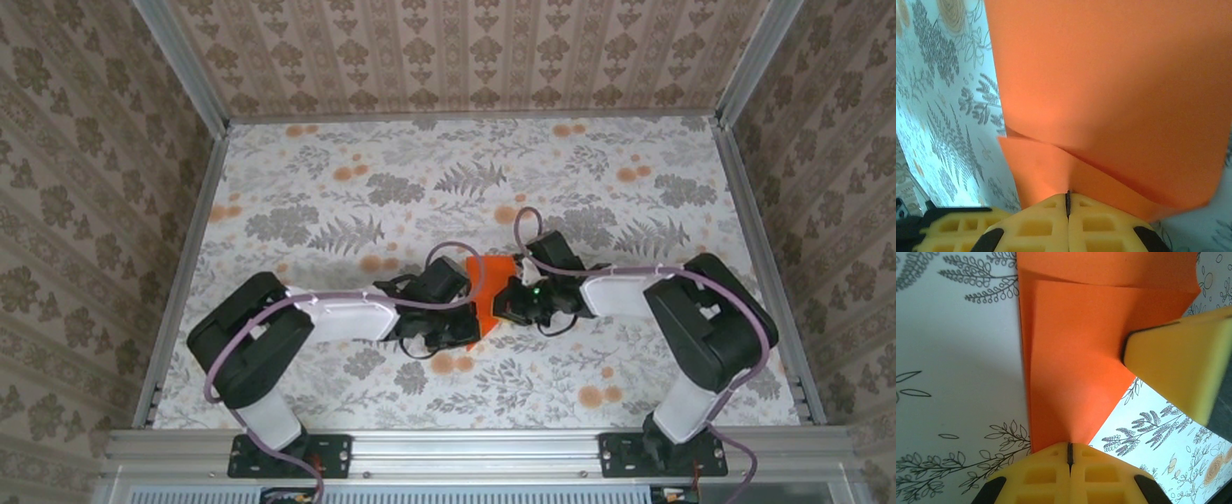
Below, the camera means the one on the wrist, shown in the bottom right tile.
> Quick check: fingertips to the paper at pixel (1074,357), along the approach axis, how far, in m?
About 0.008 metres.
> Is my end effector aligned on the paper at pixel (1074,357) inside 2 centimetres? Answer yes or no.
No
